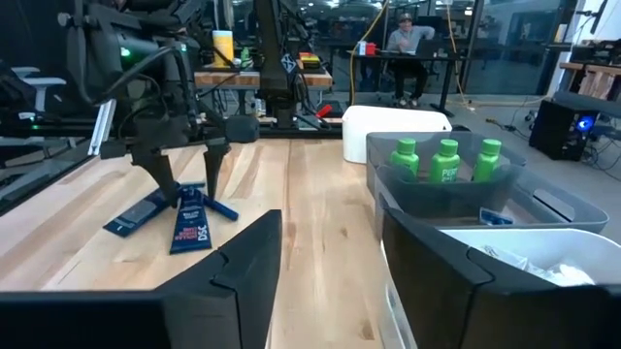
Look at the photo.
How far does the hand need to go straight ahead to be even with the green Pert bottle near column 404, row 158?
About 0.300 metres

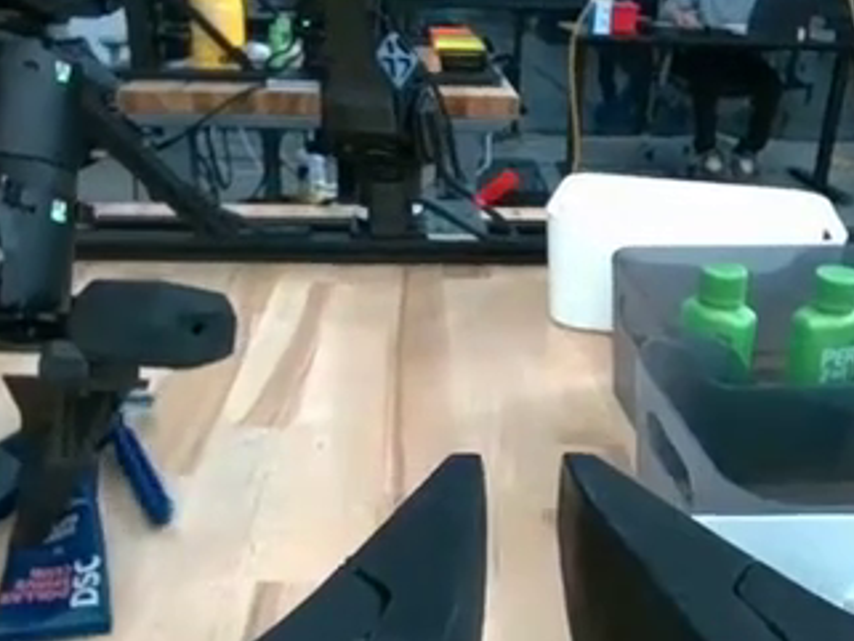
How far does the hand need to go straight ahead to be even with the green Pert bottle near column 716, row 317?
About 0.304 metres

